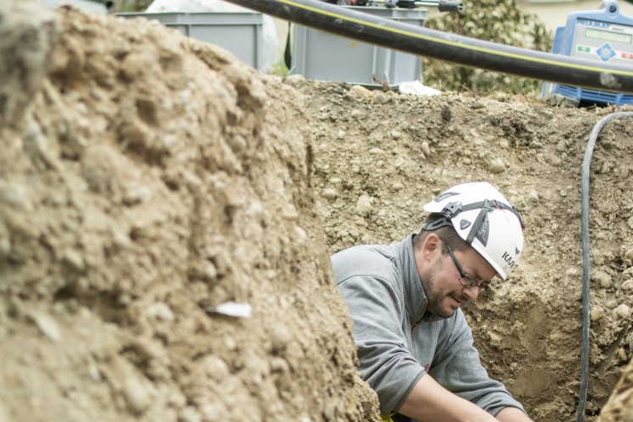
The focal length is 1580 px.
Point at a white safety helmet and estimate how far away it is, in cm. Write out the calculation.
Location: (480, 222)
Endpoints: (440, 193), (521, 253)
Size in the image = √((521 - 440)² + (253 - 193)²) = 101 px
Real size ≈ 28.0 cm
Distance = focal length × real size / size in the image = 1580 × 28.0 / 101 = 438.0 cm
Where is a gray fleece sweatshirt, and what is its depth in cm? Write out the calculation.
Location: (408, 331)
Endpoints: (341, 252), (492, 413)
Size in the image = √((492 - 341)² + (413 - 252)²) = 221 px
Real size ≈ 60.3 cm
Distance = focal length × real size / size in the image = 1580 × 60.3 / 221 = 431.1 cm
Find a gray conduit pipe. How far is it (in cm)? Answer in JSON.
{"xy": [589, 268], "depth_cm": 497.2}
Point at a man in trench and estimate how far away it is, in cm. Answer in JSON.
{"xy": [441, 340], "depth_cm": 461.0}
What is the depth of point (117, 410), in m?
2.706
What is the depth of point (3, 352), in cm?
263.7
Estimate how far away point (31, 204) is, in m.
2.663
